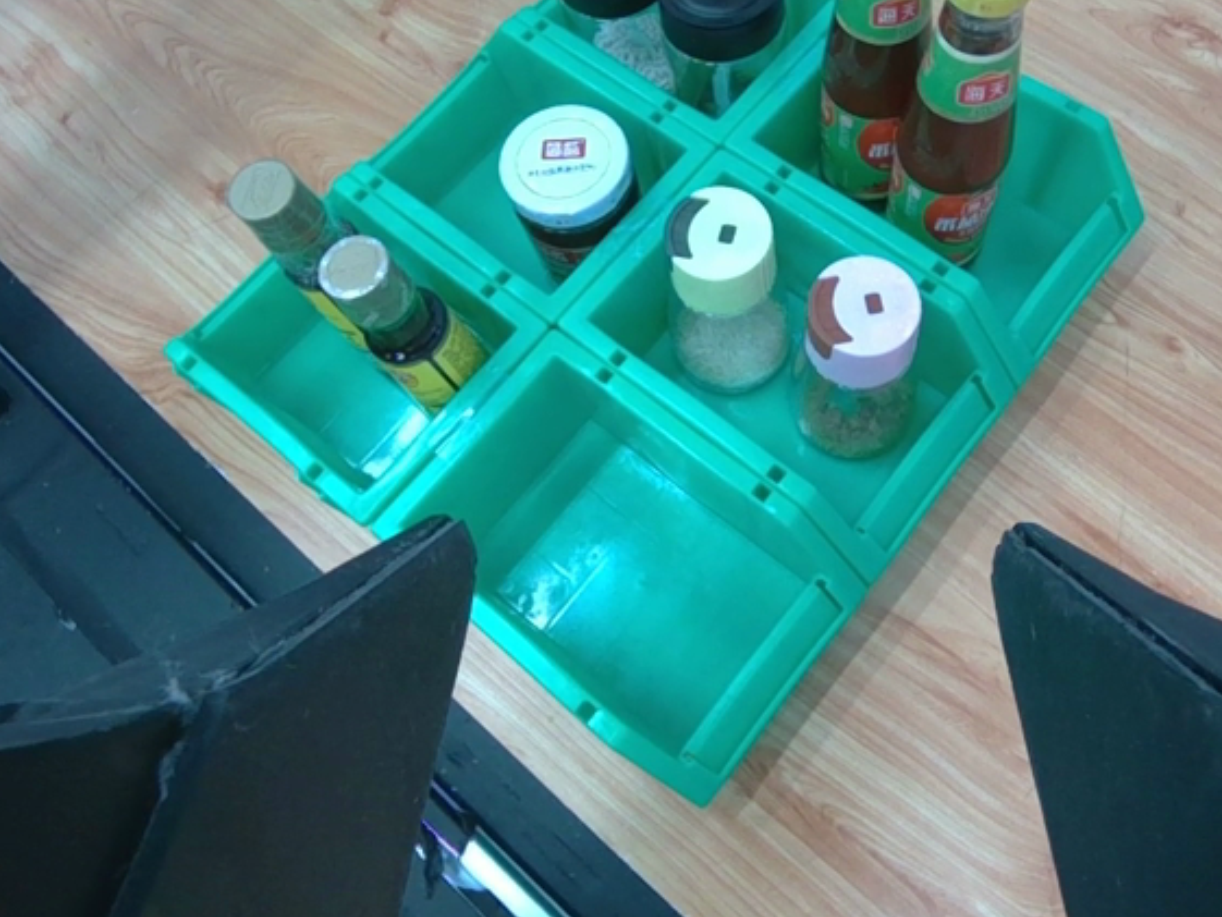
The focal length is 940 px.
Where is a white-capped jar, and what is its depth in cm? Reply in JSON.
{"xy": [569, 179], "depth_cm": 43.0}
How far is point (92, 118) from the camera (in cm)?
59.1
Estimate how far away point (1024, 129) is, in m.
0.474
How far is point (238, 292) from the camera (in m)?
0.493
